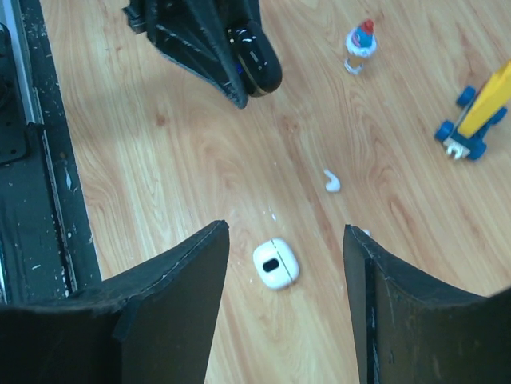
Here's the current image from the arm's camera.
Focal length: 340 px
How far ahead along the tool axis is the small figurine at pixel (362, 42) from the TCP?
336 mm.
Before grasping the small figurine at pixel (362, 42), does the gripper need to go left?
Nope.
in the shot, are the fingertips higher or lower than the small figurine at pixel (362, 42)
Lower.
